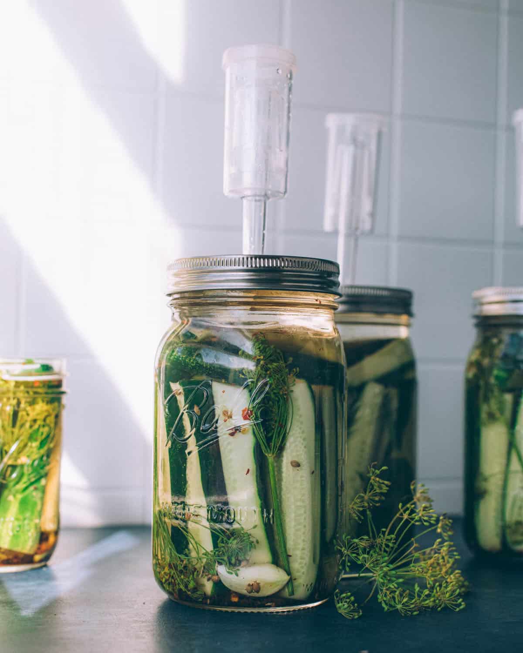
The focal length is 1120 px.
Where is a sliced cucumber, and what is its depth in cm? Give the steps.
Position in the image: (299, 490)
Edge pixels: (297, 378), (301, 598)
Apparent span = sqrt((301 - 297)^2 + (598 - 378)^2) = 220 px
Actual span: about 10.9 cm
Depth = focal length * actual span / apparent span = 1120 * 10.9 / 220 = 55.5 cm
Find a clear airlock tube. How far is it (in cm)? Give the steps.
Position in the image: (256, 131)
Edge pixels: (252, 253), (260, 45)
Apparent span = sqrt((260 - 252)^2 + (253 - 45)^2) = 208 px
Actual span: about 11.5 cm
Depth = focal length * actual span / apparent span = 1120 * 11.5 / 208 = 61.9 cm
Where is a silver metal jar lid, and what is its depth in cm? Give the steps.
Position in the image: (253, 274)
Edge pixels: (168, 274), (338, 275)
Apparent span = sqrt((338 - 168)^2 + (275 - 274)^2) = 170 px
Actual span: about 8.5 cm
Depth = focal length * actual span / apparent span = 1120 * 8.5 / 170 = 56.0 cm
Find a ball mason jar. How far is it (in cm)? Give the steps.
Position in the image: (249, 435)
Edge pixels: (244, 610), (255, 258)
Apparent span = sqrt((255 - 244)^2 + (610 - 258)^2) = 352 px
Actual span: about 17.6 cm
Depth = focal length * actual span / apparent span = 1120 * 17.6 / 352 = 56.0 cm
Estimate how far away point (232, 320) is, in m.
0.56
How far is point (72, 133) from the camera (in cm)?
76.2
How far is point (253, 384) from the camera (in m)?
0.55
